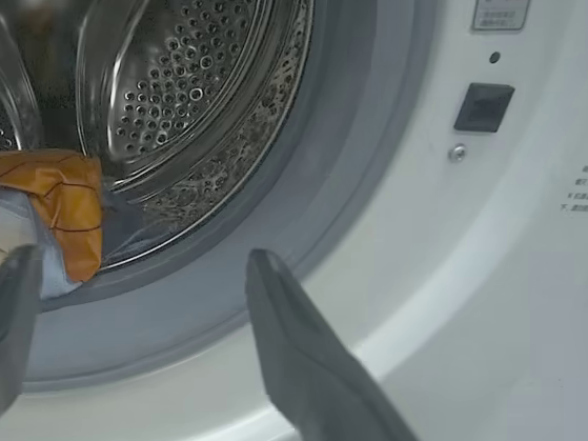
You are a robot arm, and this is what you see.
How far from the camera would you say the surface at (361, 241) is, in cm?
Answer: Roughly 28 cm
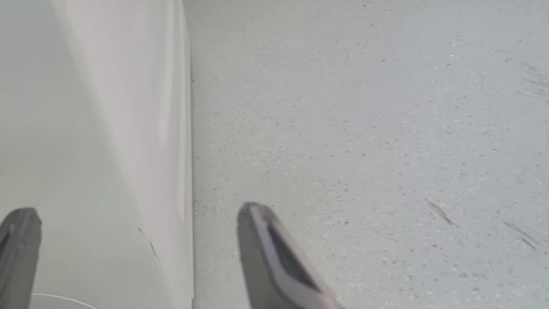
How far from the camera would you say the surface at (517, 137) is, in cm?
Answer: Roughly 60 cm
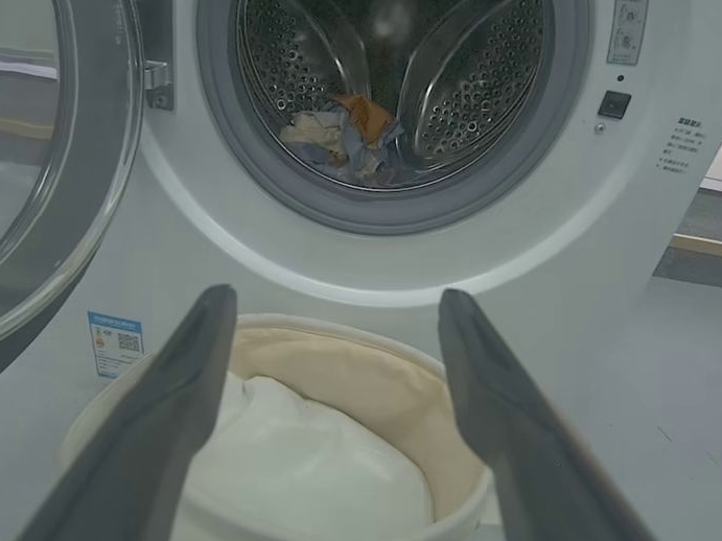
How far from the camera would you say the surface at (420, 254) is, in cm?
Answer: Roughly 55 cm
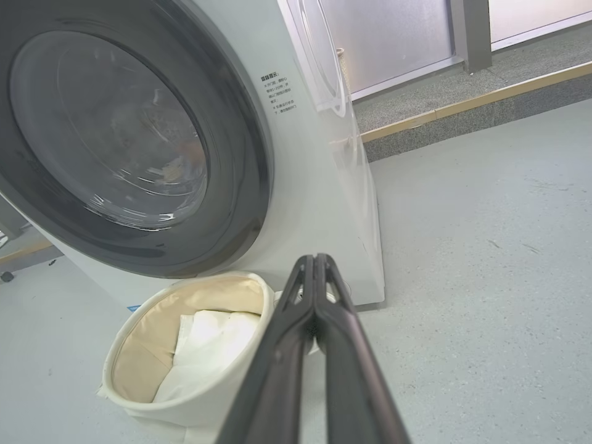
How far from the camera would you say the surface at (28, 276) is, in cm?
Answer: Roughly 161 cm
